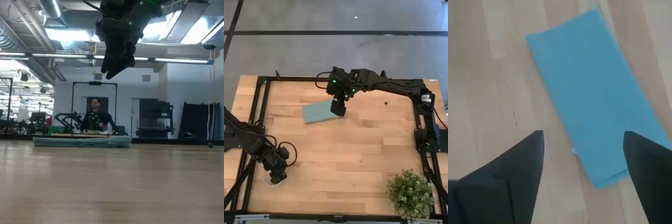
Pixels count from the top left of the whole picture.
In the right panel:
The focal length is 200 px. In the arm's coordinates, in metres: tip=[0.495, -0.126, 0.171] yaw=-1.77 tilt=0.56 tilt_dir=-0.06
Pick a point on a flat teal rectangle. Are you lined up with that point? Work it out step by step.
Flat teal rectangle: pixel (594, 93)
Where the gripper would land: (581, 148)
Error right in the picture ≈ 0.019 m
Error up in the picture ≈ 0.072 m
Picture right, in the arm's axes = (cos(yaw), sin(yaw)) = (cos(-1.77), sin(-1.77)) = (-0.198, -0.980)
Picture up, in the arm's axes = (-sin(yaw), cos(yaw)) = (0.980, -0.198)
Move = error right × picture right + error up × picture up = 0.019 × (-0.198, -0.980) + 0.072 × (0.980, -0.198) = (0.067, -0.033) m
Target = tip + move = (0.495, -0.126) + (0.067, -0.033) = (0.562, -0.159) m
Distance to move = √(0.067² + (-0.033)²) = 0.075 m
Lined up (within 0.02 m)? 0.075 ≥ 0.02, so no
